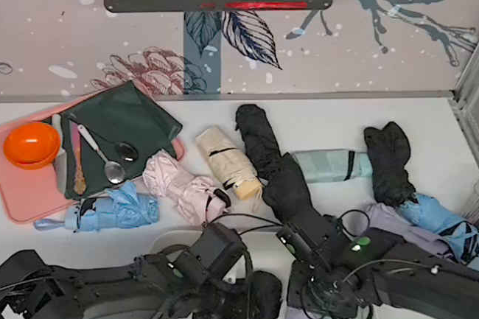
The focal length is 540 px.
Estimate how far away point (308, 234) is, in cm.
68.9
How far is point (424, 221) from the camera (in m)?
0.976
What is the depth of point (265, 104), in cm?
122.3
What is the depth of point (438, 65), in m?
1.230
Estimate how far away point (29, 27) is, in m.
1.144
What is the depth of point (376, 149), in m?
1.076
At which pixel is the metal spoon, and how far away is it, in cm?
(114, 172), 110.0 cm
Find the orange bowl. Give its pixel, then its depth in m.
(29, 146), 1.090 m
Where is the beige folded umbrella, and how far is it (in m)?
(225, 160), 1.067 m
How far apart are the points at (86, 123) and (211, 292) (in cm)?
54.6
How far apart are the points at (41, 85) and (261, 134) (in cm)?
52.8
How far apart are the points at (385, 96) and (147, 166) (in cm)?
60.6
